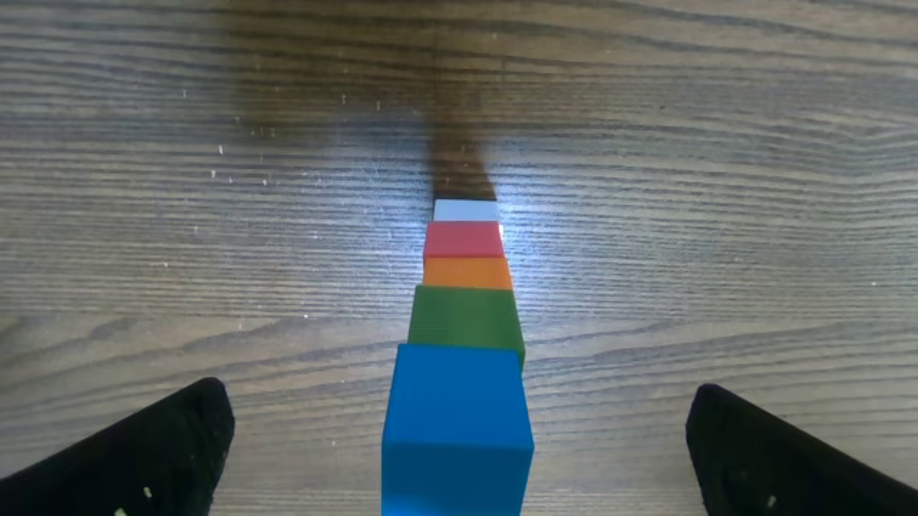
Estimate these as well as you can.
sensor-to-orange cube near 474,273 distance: 14.0cm
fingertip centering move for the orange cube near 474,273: right: 0.4cm and up: 0.5cm
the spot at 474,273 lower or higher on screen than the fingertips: higher
